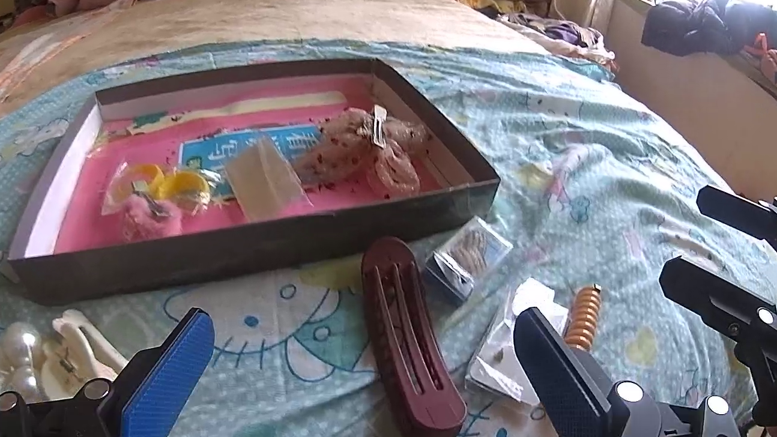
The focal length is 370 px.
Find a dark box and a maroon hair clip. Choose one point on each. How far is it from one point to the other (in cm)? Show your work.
Dark box: at (254, 250), depth ~ 18.2 cm
Maroon hair clip: at (411, 346), depth ~ 16.6 cm
Difference in the image plane ~ 8.9 cm
Depth difference = 18.2 - 16.6 = 1.6 cm
Distance = sqrt(difference in the image plane**2 + depth difference**2) = sqrt(8.9**2 + 1.6**2) = 9.0 cm
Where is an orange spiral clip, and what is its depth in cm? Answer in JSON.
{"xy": [585, 316], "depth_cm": 18.2}
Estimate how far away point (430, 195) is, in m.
0.201
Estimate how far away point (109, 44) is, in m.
0.513
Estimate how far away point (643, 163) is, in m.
0.351
